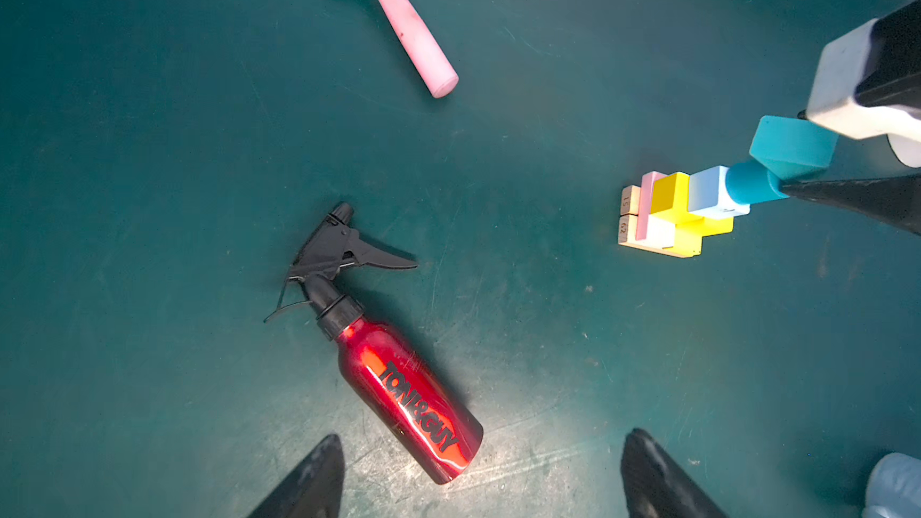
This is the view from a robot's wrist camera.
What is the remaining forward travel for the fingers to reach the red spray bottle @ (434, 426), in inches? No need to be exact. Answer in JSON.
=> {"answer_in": 4}
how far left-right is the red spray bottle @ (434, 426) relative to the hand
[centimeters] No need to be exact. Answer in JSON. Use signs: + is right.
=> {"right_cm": -3}
